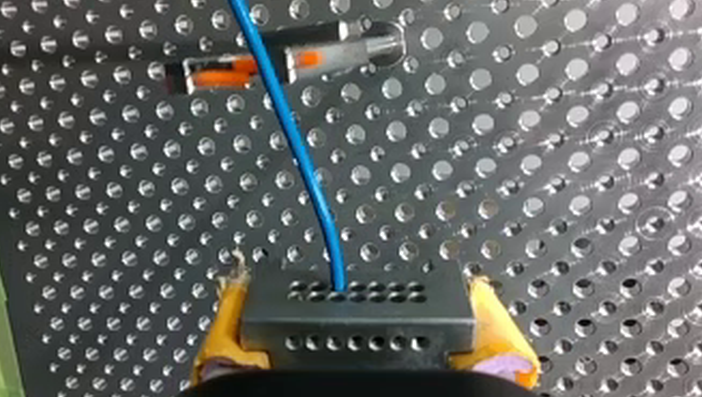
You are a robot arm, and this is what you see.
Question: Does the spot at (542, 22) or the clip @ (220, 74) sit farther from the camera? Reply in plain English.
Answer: My answer is the spot at (542, 22).

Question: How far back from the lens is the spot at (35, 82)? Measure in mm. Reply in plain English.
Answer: Roughly 349 millimetres.

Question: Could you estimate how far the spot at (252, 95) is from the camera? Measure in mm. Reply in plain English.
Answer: 318 millimetres, roughly.

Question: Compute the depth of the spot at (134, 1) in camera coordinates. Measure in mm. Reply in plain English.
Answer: Somewhere near 321 millimetres.

